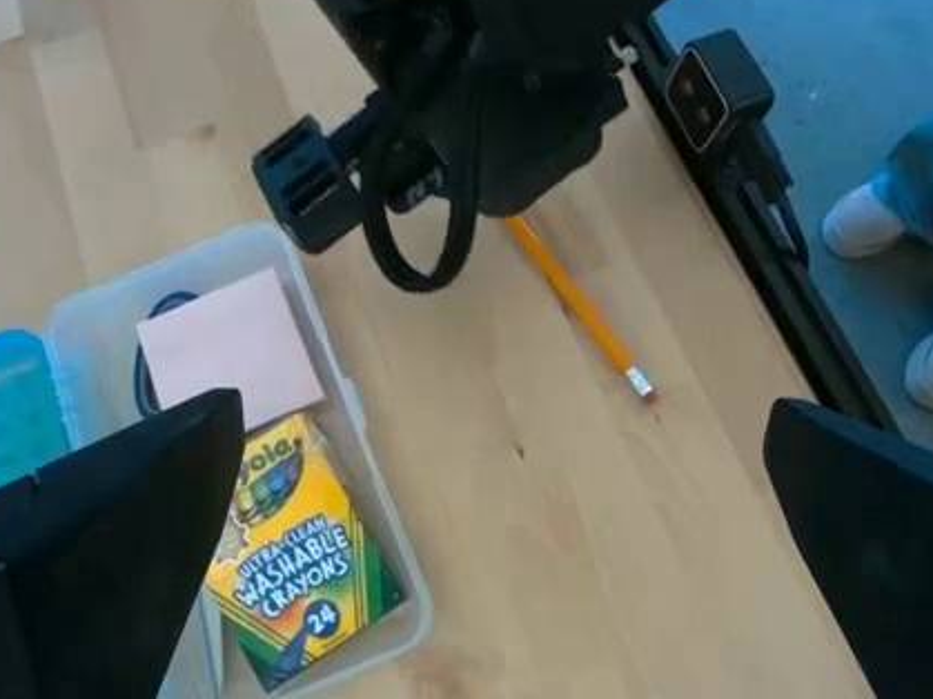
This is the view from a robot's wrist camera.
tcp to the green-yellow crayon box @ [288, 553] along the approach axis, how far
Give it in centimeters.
16.3
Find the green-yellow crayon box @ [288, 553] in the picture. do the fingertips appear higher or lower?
higher
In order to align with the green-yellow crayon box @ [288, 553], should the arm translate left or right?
left
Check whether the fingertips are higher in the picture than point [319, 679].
yes
